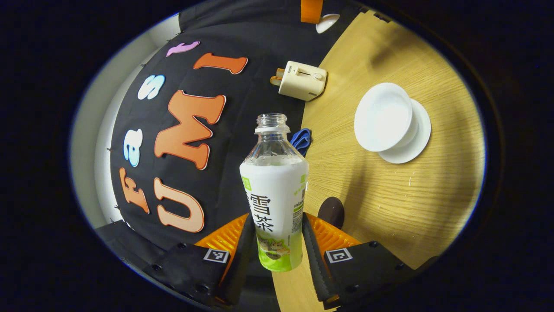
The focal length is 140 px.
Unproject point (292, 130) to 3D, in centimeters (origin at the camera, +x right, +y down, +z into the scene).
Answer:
(7.2, -14.2, 60.7)

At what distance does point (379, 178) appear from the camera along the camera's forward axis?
139 millimetres

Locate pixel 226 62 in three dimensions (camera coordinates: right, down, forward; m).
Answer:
(-0.256, -0.550, 0.505)

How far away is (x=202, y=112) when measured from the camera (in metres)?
0.51

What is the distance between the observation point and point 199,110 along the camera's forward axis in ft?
1.65

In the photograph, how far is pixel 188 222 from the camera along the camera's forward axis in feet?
1.64

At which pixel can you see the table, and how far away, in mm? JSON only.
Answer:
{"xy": [389, 195], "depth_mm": 114}

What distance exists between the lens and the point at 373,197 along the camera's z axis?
14.0 centimetres

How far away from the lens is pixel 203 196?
20.38 inches

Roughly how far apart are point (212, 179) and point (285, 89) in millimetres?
501

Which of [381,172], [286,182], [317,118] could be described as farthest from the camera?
[317,118]

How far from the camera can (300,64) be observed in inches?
14.88

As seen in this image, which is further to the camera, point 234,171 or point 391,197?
point 234,171

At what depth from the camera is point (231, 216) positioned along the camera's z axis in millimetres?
550

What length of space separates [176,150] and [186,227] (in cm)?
42.8

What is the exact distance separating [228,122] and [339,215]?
0.54 meters

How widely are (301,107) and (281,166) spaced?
0.60 meters

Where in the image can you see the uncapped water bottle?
(275, 190)
